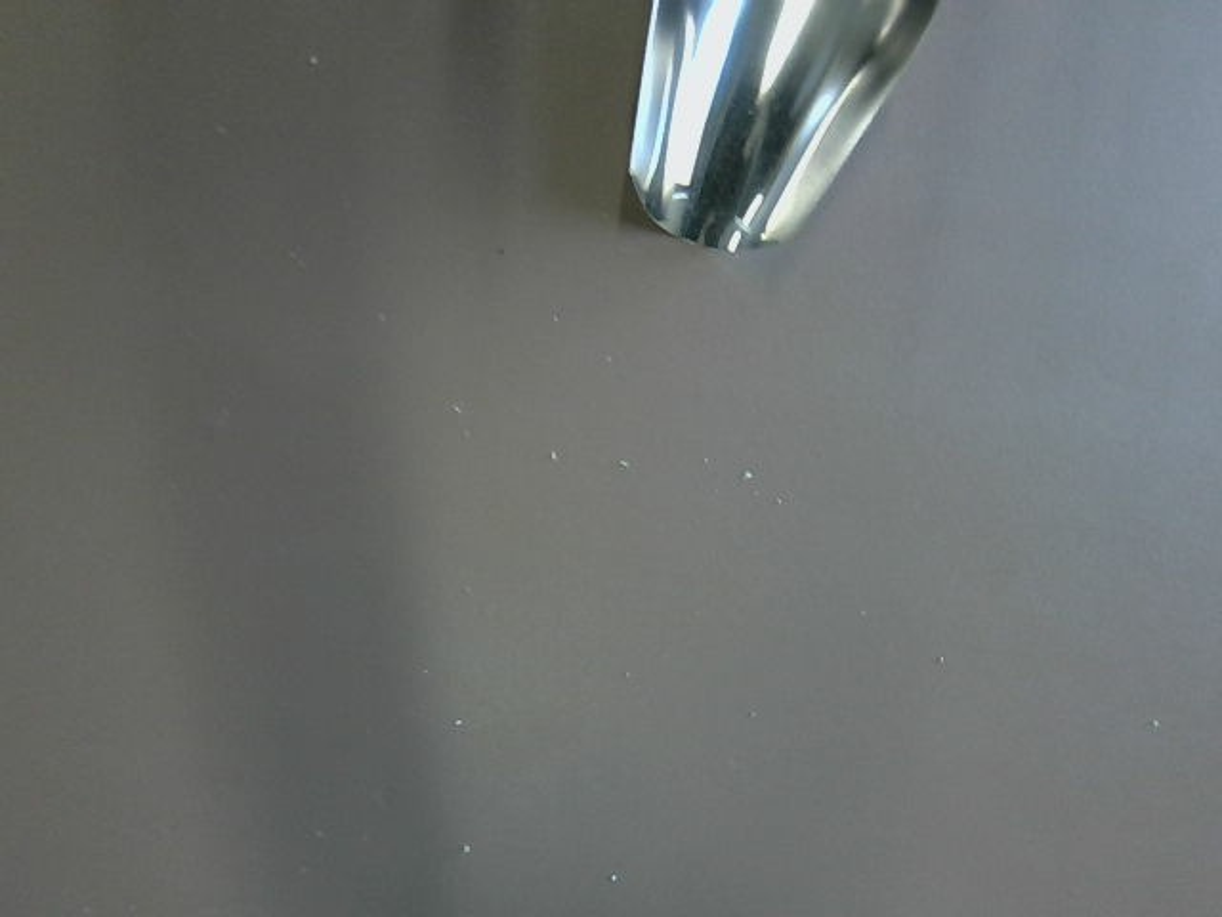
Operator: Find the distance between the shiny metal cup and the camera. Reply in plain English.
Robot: Estimated at 32.0 centimetres.
